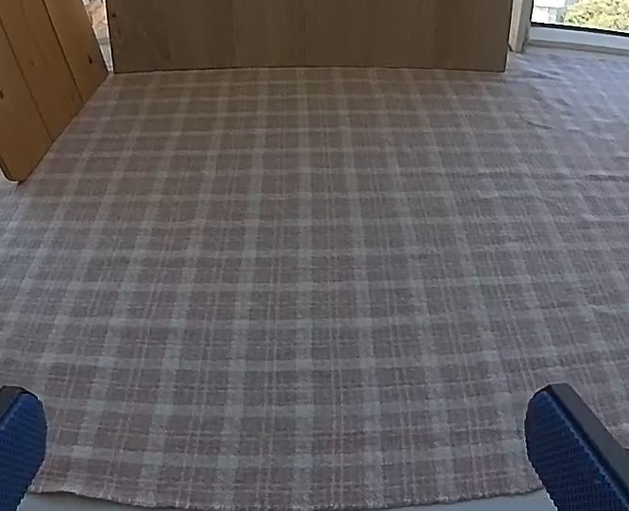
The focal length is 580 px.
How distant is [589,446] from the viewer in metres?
0.087

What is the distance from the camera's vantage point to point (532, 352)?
41.4 centimetres

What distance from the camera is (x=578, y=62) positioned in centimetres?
79.9

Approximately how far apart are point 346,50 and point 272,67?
101mm

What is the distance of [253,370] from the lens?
40.3 centimetres

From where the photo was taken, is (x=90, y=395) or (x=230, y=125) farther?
(x=230, y=125)

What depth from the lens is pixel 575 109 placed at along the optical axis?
0.689 metres

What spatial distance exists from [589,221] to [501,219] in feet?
0.311

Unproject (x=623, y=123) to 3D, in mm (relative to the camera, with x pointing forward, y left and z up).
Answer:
(669, -407, 166)

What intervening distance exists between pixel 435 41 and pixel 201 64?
31.8cm

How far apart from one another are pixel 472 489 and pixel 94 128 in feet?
1.815

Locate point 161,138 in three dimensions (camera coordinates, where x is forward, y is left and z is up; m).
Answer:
(0.620, 0.169, 0.129)

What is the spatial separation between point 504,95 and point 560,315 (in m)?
0.370

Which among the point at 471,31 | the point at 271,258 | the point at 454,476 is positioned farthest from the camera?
the point at 471,31

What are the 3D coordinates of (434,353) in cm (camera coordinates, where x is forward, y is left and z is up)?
(41.7, -8.8, -7.3)

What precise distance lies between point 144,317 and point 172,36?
0.444 meters

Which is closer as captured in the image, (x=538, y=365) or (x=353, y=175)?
(x=538, y=365)

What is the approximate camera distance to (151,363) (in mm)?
405

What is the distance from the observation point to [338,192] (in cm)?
55.1

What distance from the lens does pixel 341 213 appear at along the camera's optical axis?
0.527 m

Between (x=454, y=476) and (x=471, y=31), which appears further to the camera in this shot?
(x=471, y=31)

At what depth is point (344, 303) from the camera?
0.451 m

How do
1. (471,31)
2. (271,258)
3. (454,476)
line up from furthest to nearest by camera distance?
(471,31) > (271,258) > (454,476)
